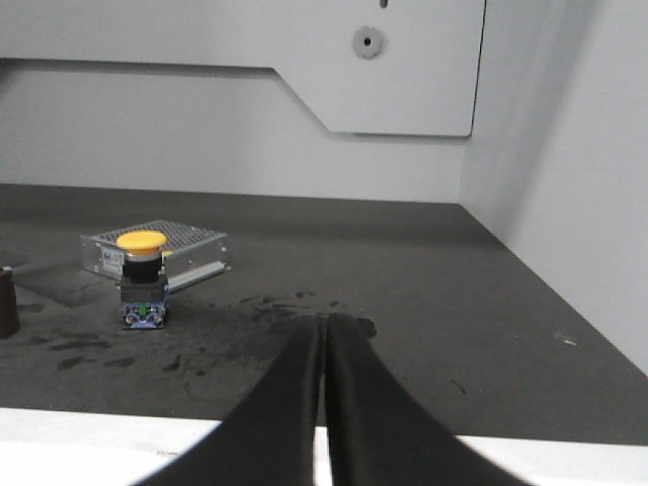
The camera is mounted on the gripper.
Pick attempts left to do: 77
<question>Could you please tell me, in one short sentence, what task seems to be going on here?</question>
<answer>The gripper seems to be facing a dark work surface with a few objects on it, but the exact task isn't clear.</answer>
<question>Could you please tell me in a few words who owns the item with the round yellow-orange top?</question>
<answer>Sorry, the photo can't show that.</answer>
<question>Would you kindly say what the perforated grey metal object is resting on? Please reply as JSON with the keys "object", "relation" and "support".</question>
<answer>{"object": "perforated grey metal object", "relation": "on", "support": "dark flat surface"}</answer>
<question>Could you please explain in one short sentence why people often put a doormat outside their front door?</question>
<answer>A doormat lets people wipe dirt and moisture off their shoes before going inside.</answer>
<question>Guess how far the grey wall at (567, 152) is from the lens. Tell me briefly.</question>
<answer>The grey wall at (567, 152) lies at roughly 53.6 cm from the camera.</answer>
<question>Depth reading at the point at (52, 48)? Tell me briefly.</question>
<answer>The point at (52, 48) has a depth from the camera of 91.7 cm.</answer>
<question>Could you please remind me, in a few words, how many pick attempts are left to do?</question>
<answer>77 pick attempts</answer>
